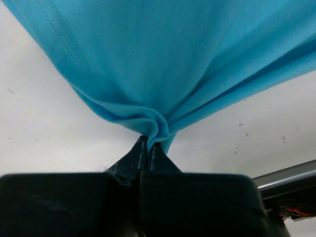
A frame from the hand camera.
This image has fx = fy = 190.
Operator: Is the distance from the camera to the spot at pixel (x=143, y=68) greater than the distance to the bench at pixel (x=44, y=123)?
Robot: nope
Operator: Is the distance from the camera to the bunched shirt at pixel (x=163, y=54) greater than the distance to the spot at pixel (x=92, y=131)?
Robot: nope
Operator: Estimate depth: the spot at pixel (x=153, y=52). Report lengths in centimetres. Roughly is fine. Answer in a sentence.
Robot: The depth of the spot at pixel (x=153, y=52) is 12 centimetres.
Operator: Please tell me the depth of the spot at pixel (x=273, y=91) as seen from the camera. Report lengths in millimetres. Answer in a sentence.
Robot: The spot at pixel (x=273, y=91) is at a depth of 143 millimetres.
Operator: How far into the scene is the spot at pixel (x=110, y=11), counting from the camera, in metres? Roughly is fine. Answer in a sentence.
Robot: The distance between the lens and the spot at pixel (x=110, y=11) is 0.11 metres.
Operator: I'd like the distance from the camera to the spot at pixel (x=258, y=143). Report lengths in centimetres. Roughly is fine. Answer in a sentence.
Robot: The spot at pixel (x=258, y=143) lies at roughly 18 centimetres from the camera.
